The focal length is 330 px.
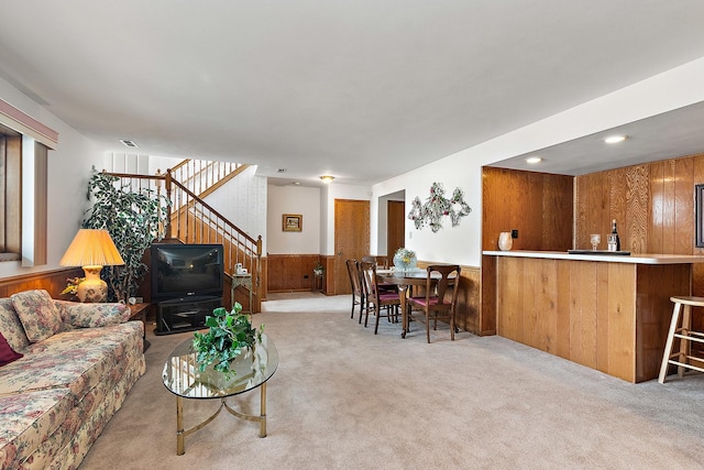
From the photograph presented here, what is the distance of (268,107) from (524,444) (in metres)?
3.11

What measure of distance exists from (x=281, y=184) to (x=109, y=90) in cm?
437

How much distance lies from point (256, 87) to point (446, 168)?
299 centimetres

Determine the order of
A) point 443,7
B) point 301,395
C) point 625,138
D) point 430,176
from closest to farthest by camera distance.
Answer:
point 443,7 < point 301,395 < point 625,138 < point 430,176

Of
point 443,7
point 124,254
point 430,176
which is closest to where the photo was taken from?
point 443,7

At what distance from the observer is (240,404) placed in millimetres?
2273

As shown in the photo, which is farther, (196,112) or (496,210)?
(496,210)

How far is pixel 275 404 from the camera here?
2283 mm

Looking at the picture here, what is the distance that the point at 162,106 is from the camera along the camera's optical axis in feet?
9.53

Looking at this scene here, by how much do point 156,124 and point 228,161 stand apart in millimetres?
1645

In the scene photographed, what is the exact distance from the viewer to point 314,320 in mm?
4691

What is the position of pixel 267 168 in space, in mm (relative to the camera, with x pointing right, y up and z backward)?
(-1424, 1117, -5512)

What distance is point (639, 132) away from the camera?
8.90ft

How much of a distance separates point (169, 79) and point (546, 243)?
461 centimetres

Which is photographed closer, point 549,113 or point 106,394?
point 106,394

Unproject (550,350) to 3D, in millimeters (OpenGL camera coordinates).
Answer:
(2086, -1213, -3422)

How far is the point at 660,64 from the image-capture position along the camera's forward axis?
2.16 metres

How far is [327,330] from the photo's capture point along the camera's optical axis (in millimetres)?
4184

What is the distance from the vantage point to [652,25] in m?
1.77

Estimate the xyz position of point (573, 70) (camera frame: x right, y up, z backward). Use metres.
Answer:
(1.53, 1.14, -2.26)

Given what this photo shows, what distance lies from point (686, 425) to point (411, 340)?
2.26 metres

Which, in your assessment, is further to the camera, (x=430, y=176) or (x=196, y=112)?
(x=430, y=176)

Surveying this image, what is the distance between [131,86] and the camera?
8.32 ft
